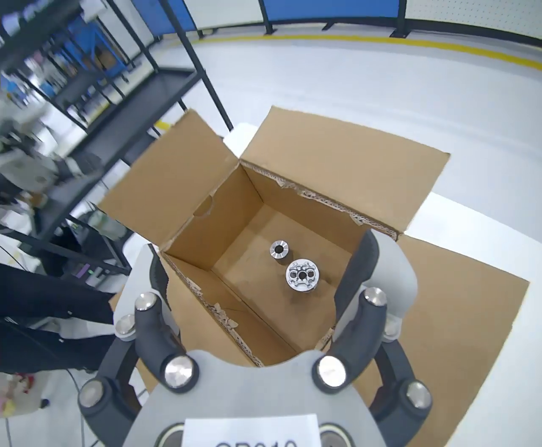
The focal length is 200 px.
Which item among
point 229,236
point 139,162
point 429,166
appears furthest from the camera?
point 229,236

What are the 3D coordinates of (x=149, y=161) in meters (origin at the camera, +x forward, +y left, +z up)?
(0.327, 0.190, 0.095)

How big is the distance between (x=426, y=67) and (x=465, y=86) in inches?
13.21

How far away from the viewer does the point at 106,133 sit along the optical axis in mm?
713

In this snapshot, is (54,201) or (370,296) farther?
(54,201)

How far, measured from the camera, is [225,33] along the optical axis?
276.7 centimetres

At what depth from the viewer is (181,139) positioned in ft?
1.130

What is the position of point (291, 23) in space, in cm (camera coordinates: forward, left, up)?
(220.9, -28.2, 226.9)

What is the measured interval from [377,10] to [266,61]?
43.23 inches

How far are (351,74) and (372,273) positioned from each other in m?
2.059

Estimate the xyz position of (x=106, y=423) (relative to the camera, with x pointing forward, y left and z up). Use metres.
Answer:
(0.052, 0.045, -0.057)

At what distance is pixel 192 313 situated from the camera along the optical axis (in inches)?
11.10

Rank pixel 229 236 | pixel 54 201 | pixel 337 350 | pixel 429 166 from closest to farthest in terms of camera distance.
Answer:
pixel 337 350 → pixel 429 166 → pixel 229 236 → pixel 54 201

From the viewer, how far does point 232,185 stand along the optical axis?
0.419 meters

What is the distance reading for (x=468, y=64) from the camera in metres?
1.307

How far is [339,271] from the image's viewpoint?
1.286 feet

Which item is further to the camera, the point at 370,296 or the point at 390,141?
the point at 390,141

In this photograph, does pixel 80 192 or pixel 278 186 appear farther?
pixel 80 192

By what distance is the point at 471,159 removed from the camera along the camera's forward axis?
3.396 ft

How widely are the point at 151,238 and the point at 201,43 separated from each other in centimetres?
371.4

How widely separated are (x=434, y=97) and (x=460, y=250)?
1.492m

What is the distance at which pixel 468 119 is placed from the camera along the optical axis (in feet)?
3.736

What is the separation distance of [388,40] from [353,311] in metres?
2.517
